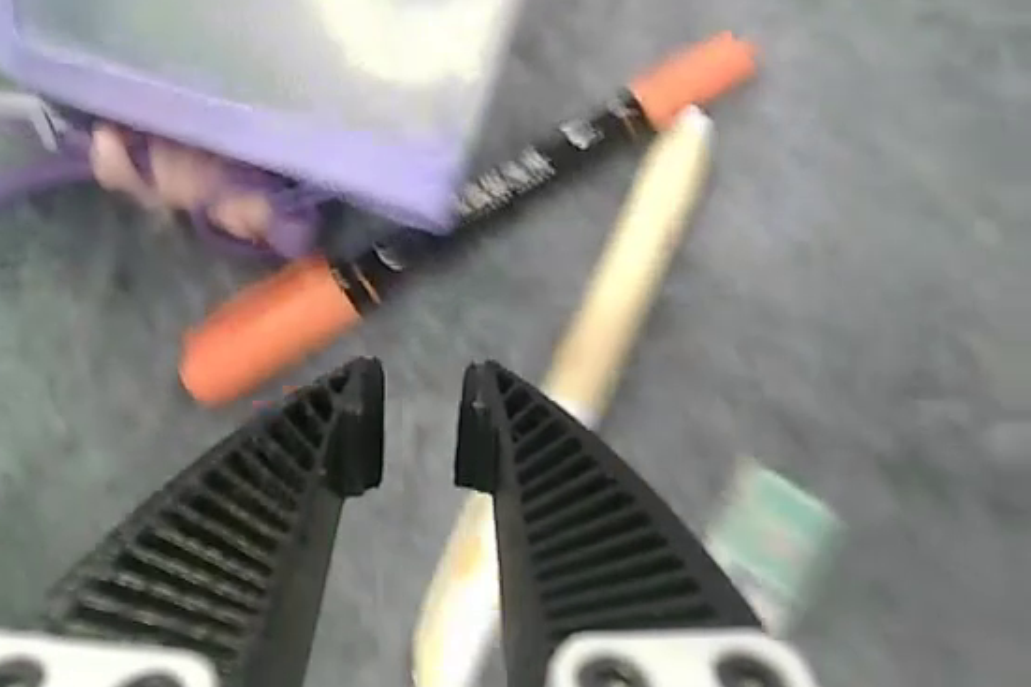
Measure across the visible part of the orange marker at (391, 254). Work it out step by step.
Real size ~ 14.1 cm
Edge pixels: (182, 379), (746, 43)
Size in the image = sqrt((746 - 182)**2 + (379 - 43)**2) = 656 px
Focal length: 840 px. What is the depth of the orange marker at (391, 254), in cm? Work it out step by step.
Distance from the camera = focal length * real size / size in the image = 840 * 14.1 / 656 = 18.1 cm
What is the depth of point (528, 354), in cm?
18.5
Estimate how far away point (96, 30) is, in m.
0.204
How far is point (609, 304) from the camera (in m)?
0.176
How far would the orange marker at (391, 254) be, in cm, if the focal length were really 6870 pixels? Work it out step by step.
Distance from the camera = focal length * real size / size in the image = 6870 * 14.1 / 656 = 147.7 cm
